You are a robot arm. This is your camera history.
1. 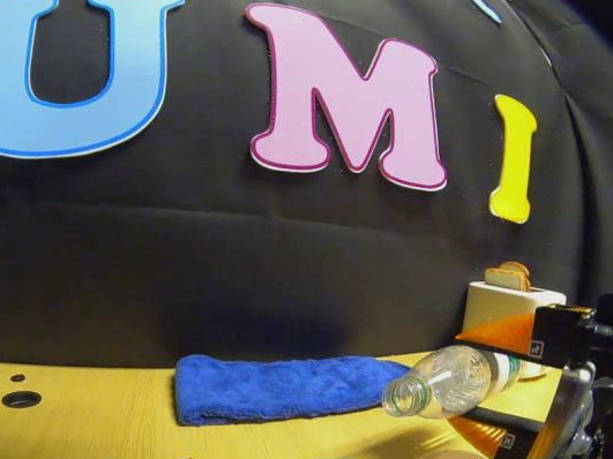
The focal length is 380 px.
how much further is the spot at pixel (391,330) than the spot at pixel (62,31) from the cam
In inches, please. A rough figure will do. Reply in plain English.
Close to 11 inches.
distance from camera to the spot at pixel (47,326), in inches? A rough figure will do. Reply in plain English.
It's 16 inches away.
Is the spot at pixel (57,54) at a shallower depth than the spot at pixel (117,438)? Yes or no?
No.
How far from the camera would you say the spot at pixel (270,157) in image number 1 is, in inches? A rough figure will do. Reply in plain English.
Maybe 19 inches.
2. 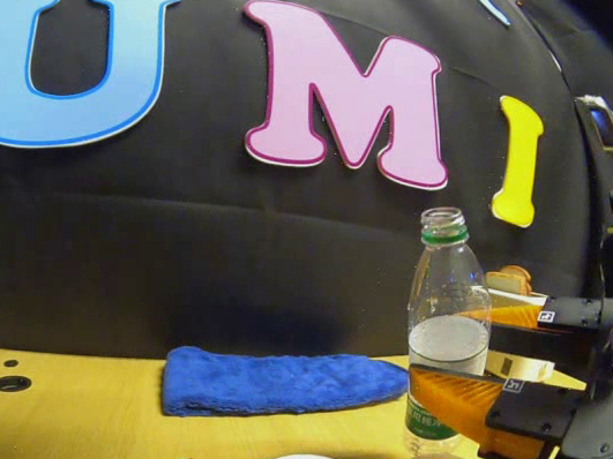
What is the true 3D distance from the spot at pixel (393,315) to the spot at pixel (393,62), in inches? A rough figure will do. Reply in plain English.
The distance is about 18 inches.
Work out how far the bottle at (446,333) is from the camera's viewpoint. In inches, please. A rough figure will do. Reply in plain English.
The camera is 9 inches from the bottle at (446,333).
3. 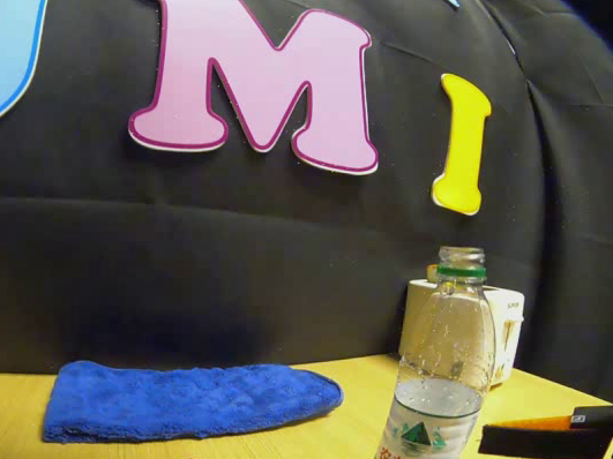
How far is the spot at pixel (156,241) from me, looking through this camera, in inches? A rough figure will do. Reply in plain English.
Approximately 15 inches.
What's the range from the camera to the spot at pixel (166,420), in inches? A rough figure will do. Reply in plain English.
12 inches, roughly.
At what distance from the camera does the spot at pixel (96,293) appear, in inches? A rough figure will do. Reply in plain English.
Estimated at 14 inches.
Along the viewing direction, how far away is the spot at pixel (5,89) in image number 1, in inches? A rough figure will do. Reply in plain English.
The depth is 12 inches.
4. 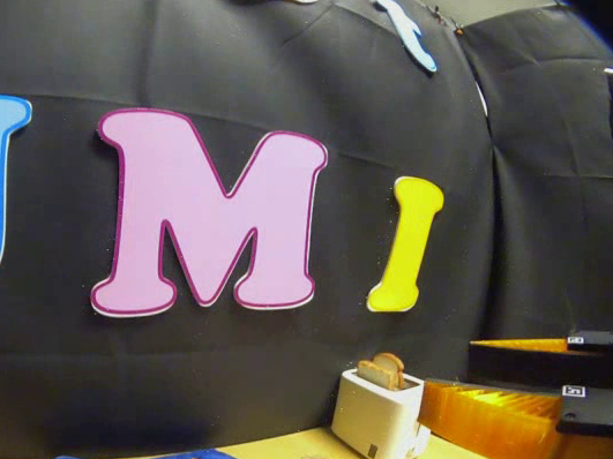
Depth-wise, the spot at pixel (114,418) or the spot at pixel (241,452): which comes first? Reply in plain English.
Pretty sure it's the spot at pixel (114,418).
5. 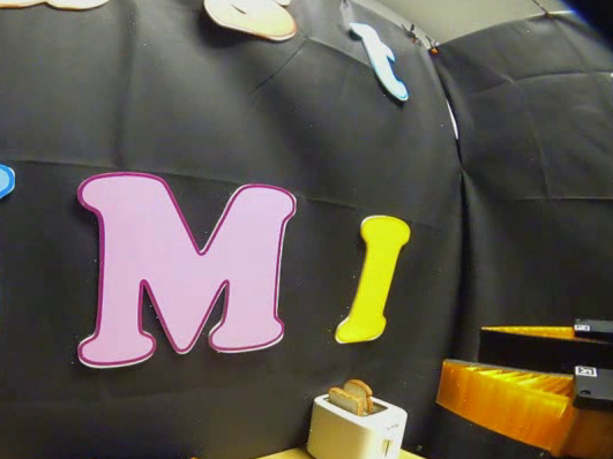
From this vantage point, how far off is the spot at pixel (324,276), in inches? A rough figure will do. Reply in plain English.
Looks like 26 inches.
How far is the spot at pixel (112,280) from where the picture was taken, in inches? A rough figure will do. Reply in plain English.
That's 17 inches.
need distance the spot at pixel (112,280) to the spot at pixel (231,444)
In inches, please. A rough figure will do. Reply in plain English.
That's roughly 17 inches.
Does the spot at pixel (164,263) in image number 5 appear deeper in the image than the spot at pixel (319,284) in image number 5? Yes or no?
No.
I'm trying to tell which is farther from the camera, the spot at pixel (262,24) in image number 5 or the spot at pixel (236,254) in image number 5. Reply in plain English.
It would be the spot at pixel (262,24) in image number 5.
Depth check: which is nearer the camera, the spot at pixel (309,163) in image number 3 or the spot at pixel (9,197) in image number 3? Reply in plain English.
The nearer one is the spot at pixel (9,197) in image number 3.
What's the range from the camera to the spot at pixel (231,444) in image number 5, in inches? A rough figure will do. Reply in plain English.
23 inches, roughly.
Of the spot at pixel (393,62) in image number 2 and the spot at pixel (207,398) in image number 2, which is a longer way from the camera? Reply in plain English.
Looks like the spot at pixel (393,62) in image number 2.
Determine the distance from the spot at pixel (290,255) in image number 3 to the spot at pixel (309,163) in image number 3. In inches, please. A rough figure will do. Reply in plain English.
The distance is about 5 inches.
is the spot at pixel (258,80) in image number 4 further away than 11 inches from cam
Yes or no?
Yes.
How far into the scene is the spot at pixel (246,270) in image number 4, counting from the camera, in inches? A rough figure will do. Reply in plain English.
20 inches, roughly.
